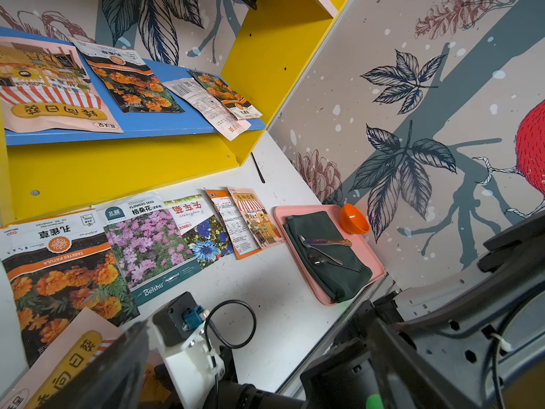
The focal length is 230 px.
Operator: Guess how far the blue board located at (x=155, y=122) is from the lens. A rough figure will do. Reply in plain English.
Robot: Close to 347 mm.
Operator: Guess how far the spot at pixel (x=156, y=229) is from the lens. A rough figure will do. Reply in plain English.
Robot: Close to 387 mm.
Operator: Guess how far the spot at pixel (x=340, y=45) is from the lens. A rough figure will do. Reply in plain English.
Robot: Close to 820 mm.
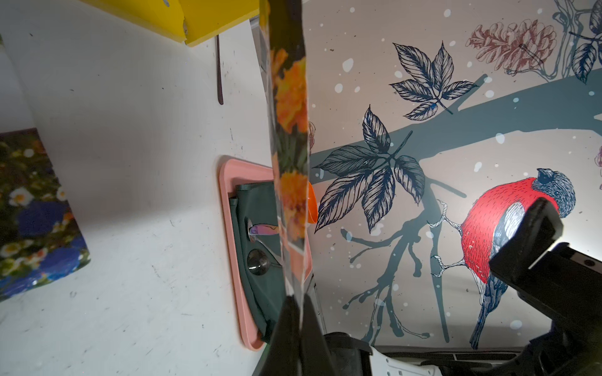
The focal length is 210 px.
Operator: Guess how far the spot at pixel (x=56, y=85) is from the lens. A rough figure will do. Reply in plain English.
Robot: Close to 155 mm.
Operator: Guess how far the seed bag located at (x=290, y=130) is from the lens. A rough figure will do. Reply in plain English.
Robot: Close to 69 mm.
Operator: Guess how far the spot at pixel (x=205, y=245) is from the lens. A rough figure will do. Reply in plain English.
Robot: Close to 264 mm.
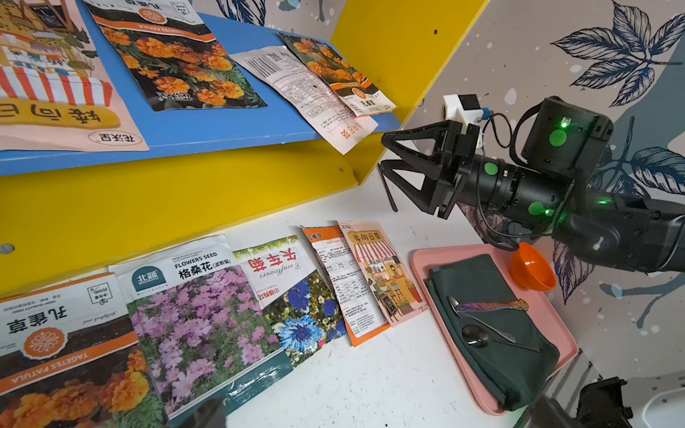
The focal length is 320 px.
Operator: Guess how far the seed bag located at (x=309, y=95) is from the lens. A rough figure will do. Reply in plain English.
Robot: Close to 415 mm.
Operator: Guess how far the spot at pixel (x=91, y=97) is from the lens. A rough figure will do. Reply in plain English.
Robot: Close to 262 mm.
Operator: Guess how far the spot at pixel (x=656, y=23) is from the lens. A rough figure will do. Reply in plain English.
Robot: Close to 520 mm.
